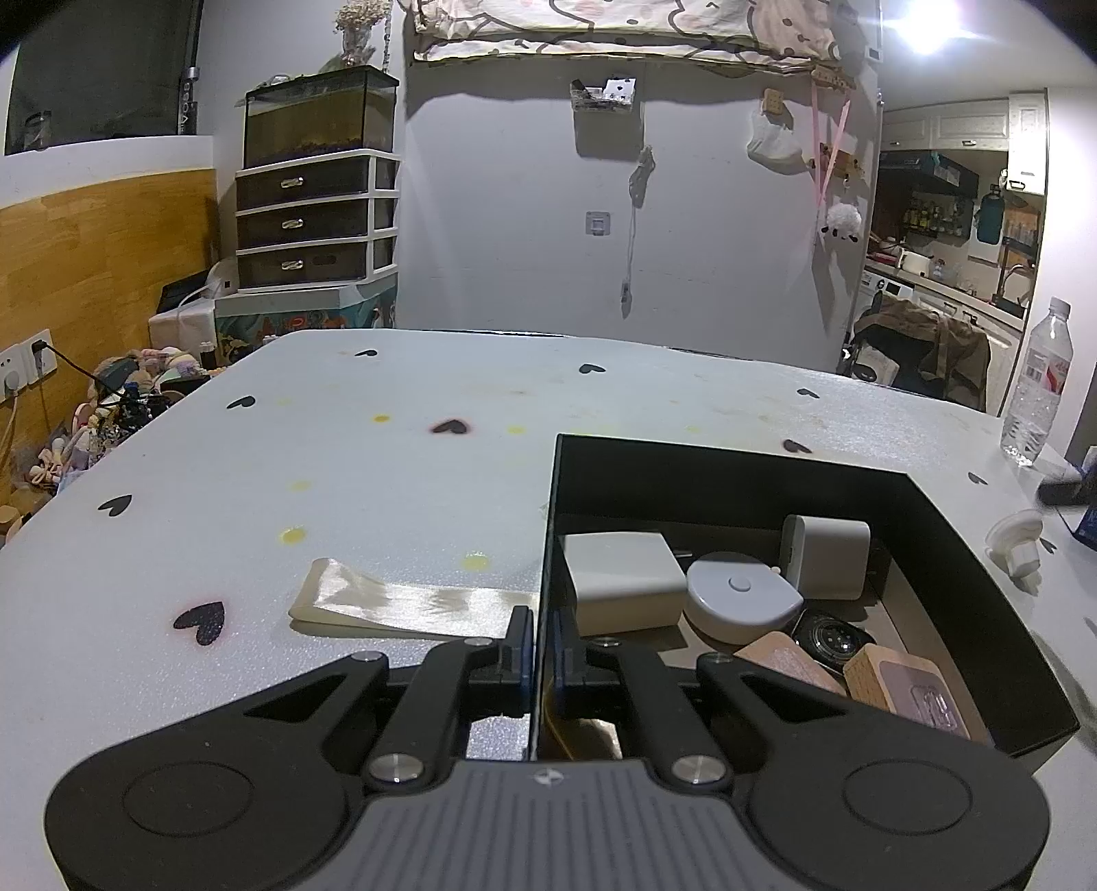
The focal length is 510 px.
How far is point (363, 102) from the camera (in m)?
0.73
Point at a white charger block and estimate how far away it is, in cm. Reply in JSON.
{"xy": [630, 582], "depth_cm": 20.7}
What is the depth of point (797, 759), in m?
0.06
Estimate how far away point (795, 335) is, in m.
1.10
